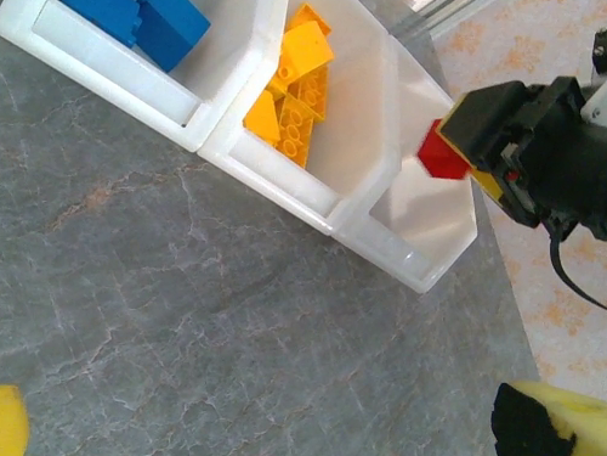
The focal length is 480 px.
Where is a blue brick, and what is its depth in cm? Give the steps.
Location: (174, 26)
Endpoints: (143, 50), (190, 2)
Apparent size = √((190 - 143)² + (50 - 2)²) = 67 px
True size ≈ 4.3 cm
Distance from the camera = focal length × true size / apparent size = 480 × 4.3 / 67 = 30.8 cm
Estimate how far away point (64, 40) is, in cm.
23.4
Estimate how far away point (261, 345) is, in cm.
30.8
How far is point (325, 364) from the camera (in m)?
0.341
